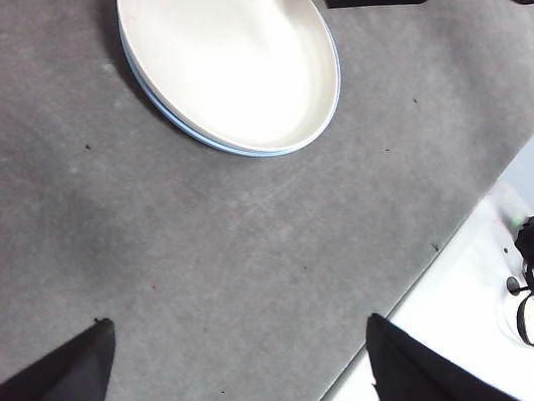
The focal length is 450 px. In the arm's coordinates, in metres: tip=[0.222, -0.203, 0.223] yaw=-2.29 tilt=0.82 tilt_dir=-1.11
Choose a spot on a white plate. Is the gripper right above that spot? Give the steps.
White plate: at (230, 53)
Going straight down, the gripper lands at: (130, 374)
Error right in the picture ≈ 0.061 m
Error up in the picture ≈ 0.266 m
Picture right, in the arm's axes = (cos(yaw), sin(yaw)) = (cos(-2.29), sin(-2.29)) = (-0.659, -0.752)
Picture up, in the arm's axes = (-sin(yaw), cos(yaw)) = (0.752, -0.659)
Move = error right × picture right + error up × picture up = 0.061 × (-0.659, -0.752) + 0.266 × (0.752, -0.659) = (0.160, -0.221) m
New position = tip + move = (0.222, -0.203) + (0.160, -0.221) = (0.382, -0.424) m
Length of the move = √(0.160² + (-0.221)²) = 0.273 m
Lined up (within 0.02 m)? 0.273 ≥ 0.02, so no
